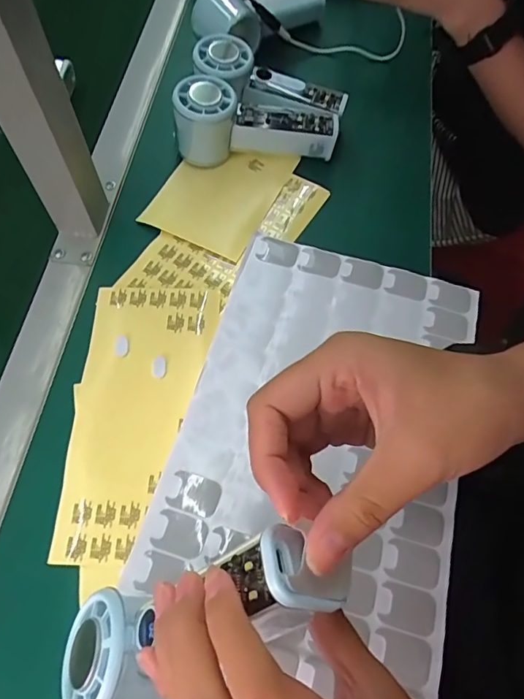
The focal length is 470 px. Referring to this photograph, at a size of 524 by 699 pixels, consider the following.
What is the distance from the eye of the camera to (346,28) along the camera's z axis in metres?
0.534

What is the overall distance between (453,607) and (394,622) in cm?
10.7

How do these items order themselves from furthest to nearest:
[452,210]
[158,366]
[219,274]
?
[452,210], [219,274], [158,366]

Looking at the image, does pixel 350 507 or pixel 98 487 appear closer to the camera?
pixel 350 507

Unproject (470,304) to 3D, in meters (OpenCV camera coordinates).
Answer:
(0.172, -0.037, 0.393)

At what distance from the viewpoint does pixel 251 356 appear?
0.364 metres

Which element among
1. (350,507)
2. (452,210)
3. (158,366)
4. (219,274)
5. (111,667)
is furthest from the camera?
(452,210)

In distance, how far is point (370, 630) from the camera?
11.07 inches

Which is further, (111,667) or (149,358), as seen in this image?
(149,358)

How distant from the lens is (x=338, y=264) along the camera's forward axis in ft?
1.314

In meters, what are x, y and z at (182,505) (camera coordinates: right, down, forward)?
(-0.053, 0.104, 0.309)

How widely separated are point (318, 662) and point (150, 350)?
252mm

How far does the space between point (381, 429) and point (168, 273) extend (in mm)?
284

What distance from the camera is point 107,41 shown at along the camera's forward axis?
0.748 m

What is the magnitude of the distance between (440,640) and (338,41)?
23.65 inches

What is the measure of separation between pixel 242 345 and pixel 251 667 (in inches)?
9.46

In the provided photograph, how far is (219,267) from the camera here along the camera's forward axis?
1.372ft

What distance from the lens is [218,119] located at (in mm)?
421

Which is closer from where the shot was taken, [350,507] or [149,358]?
[350,507]

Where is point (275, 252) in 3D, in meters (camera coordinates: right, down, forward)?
(0.011, -0.083, 0.405)

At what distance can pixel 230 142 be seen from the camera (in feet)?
1.478

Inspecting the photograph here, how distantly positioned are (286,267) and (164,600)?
277 millimetres

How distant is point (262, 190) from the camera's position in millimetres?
464
